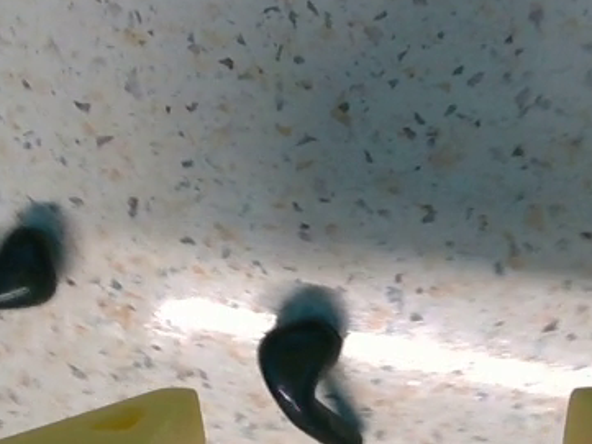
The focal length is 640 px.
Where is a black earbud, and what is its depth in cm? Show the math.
Location: (299, 351)
Endpoints: (294, 323), (319, 442)
Apparent size = √((319 - 294)² + (442 - 323)²) = 122 px
True size ≈ 2.4 cm
Distance = focal length × true size / apparent size = 640 × 2.4 / 122 = 12.6 cm
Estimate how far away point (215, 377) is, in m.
0.136
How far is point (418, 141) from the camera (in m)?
0.119
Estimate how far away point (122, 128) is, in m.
0.125
